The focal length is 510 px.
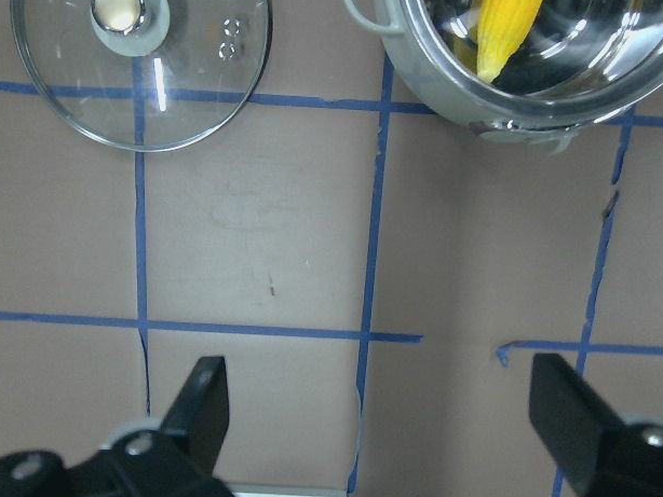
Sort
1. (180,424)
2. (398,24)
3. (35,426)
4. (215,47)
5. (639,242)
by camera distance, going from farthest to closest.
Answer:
(35,426)
(639,242)
(215,47)
(398,24)
(180,424)

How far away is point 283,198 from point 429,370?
0.799ft

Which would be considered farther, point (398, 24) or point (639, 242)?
point (639, 242)

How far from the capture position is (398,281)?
20.76 inches

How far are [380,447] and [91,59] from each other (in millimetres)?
503

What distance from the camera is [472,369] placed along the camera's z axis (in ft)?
1.801

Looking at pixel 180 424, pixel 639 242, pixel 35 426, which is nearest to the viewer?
pixel 180 424

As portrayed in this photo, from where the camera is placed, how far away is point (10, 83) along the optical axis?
19.15 inches

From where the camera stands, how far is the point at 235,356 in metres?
0.550

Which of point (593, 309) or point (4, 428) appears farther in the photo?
point (4, 428)

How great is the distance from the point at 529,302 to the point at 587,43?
0.255 meters

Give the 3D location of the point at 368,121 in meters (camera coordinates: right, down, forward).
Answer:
(0.036, -0.124, 0.490)

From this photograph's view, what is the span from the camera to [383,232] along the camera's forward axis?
51.5cm

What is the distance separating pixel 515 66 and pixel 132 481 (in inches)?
17.65

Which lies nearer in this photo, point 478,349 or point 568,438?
point 568,438

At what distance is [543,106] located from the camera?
360 millimetres

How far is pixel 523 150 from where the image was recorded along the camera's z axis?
1.620ft

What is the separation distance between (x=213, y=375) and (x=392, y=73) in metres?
0.410

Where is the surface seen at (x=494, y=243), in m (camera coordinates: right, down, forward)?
(0.167, -0.006, 0.516)

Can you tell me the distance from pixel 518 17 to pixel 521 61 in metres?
0.057

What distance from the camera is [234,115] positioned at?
491 millimetres

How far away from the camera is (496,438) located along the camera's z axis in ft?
1.864

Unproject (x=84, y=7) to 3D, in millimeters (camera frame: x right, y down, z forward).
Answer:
(-228, -224, 469)
